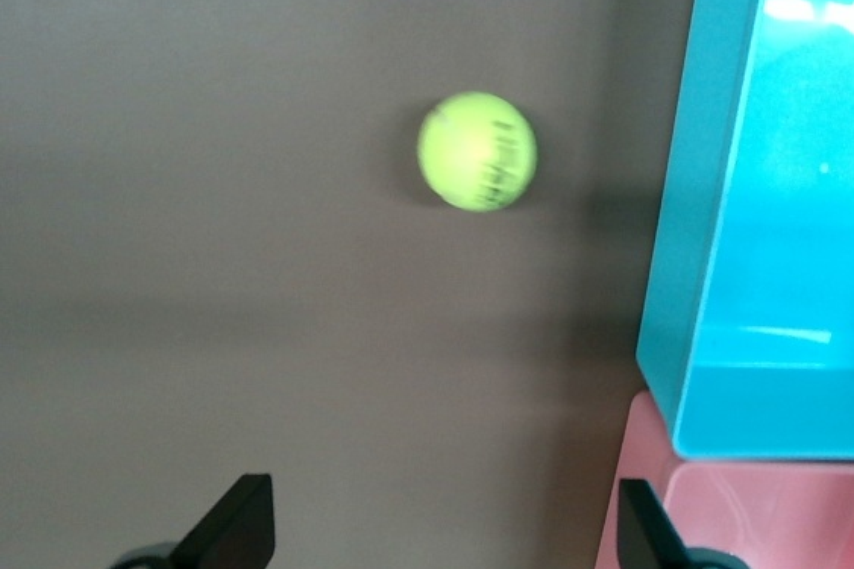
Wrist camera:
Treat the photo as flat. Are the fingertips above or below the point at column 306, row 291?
below
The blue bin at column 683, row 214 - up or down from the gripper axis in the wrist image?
up
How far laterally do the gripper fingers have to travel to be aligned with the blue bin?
right by 12.9 centimeters
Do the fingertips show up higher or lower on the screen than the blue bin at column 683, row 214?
lower
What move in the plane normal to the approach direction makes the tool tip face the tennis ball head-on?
right by 0.6 centimeters, then up by 10.9 centimeters
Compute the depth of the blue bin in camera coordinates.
35.1 centimeters
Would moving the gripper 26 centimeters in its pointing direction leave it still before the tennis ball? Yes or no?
no
